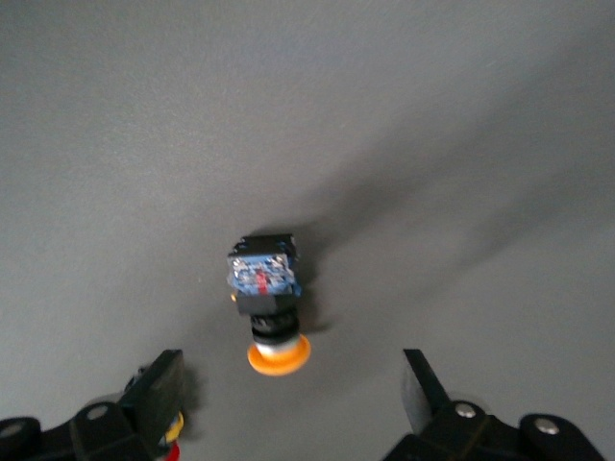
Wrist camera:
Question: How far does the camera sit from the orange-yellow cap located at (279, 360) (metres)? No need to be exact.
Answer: around 0.22 metres

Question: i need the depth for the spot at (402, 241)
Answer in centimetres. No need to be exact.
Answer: around 22 centimetres

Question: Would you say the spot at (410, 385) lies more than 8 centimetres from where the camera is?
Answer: yes

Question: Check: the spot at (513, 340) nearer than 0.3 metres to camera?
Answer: yes

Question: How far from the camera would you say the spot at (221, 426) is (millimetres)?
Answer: around 293 millimetres

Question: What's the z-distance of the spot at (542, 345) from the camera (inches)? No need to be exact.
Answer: around 9 inches

